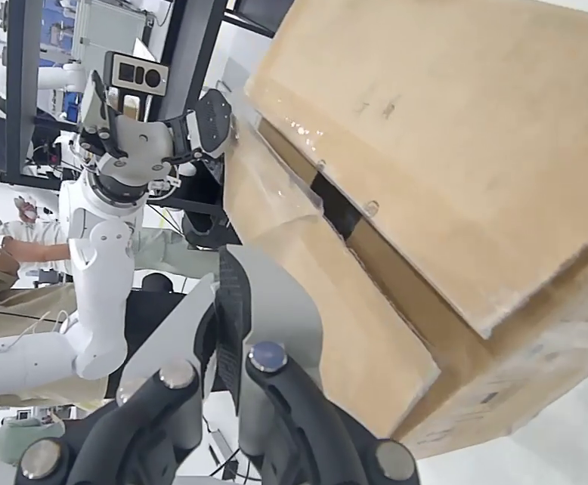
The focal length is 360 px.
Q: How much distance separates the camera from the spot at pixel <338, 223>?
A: 268 millimetres from the camera.
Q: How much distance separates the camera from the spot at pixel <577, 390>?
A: 284 millimetres from the camera.
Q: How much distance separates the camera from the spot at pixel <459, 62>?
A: 196 millimetres from the camera.
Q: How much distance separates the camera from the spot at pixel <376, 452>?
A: 71 millimetres from the camera.
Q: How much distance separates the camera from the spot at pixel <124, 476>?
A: 58 millimetres from the camera.
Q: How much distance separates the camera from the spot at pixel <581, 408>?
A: 278 millimetres from the camera.
